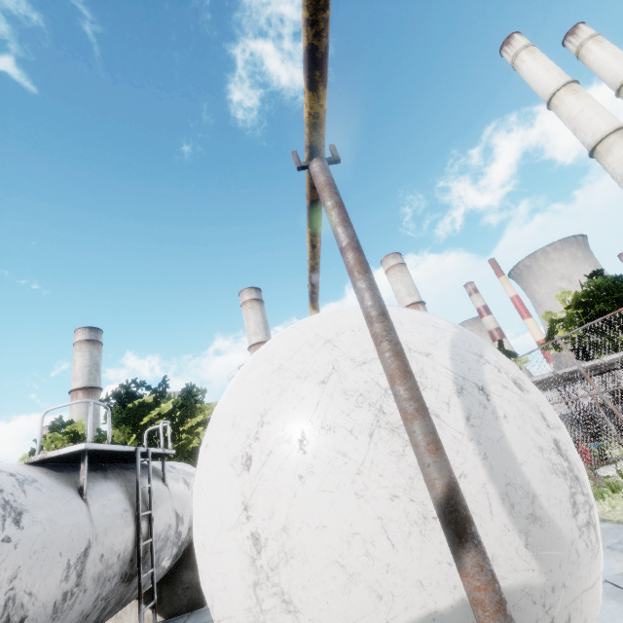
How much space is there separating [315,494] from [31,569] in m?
4.72

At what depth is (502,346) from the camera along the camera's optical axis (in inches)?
810

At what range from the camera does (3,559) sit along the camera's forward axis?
364cm

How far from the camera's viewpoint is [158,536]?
706 cm

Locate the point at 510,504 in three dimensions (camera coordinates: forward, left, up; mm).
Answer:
(1688, -1078, -1047)

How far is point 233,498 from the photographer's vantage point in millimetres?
2006

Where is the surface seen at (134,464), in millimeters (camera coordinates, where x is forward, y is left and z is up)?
(8148, 4622, -4011)

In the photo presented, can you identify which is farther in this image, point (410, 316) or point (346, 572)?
point (410, 316)

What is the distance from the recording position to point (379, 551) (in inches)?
62.6

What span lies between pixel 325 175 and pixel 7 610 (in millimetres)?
5795

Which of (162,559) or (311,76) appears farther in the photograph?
(162,559)

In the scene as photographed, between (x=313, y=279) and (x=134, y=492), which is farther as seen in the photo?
(x=134, y=492)

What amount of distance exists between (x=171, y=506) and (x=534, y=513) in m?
8.81

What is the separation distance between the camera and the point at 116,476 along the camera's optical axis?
21.9ft

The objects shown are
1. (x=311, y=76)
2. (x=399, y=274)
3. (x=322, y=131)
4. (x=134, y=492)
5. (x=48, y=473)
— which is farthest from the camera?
(x=399, y=274)

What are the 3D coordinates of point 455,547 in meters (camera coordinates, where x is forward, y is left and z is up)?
(1.12, -0.52, -0.85)

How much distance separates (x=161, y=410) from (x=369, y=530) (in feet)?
57.8

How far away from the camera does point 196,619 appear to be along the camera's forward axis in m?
7.94

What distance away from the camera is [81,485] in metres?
5.34

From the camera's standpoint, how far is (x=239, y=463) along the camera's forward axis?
6.79ft

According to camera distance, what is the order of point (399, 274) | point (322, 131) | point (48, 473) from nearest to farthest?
point (322, 131), point (48, 473), point (399, 274)

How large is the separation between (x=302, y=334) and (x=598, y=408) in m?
14.7

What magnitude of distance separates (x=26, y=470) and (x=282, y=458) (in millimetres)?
5491
